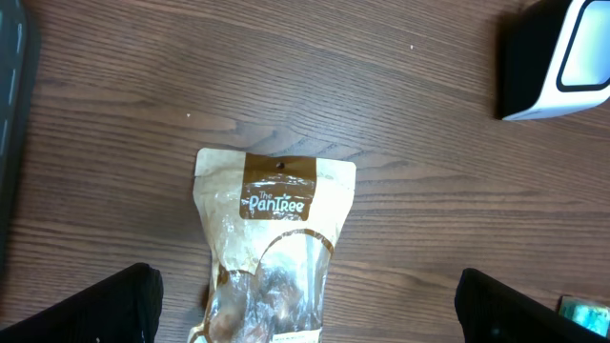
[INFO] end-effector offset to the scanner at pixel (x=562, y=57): Right 0.239 m; up 0.042 m; forward 0.232 m.
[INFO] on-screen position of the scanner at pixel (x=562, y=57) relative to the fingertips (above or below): Above.
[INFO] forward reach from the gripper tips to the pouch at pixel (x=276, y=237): 0.163 m.
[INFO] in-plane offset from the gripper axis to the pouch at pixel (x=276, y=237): Left 0.027 m; down 0.111 m.
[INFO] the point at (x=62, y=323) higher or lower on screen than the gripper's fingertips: Lower.
